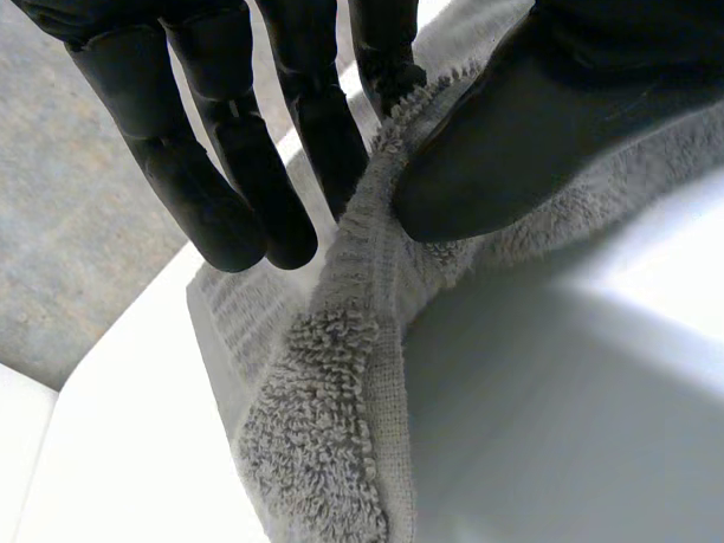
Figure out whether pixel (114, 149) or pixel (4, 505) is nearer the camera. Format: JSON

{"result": "pixel (4, 505)"}

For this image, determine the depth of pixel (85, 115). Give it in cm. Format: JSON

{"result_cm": 52.8}

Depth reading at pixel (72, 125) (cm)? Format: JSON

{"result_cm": 52.5}

